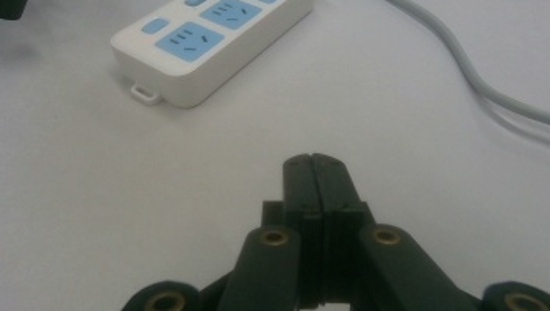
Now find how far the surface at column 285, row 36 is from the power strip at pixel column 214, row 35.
Around 69 mm.

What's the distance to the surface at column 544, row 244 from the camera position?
Around 171 mm.

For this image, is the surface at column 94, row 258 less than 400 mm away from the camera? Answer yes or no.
Yes.

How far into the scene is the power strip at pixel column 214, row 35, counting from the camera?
Around 227 mm.

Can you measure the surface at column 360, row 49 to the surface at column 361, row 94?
Around 52 mm.

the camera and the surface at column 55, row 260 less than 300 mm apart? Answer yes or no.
Yes.

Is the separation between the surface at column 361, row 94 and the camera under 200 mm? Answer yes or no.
No.

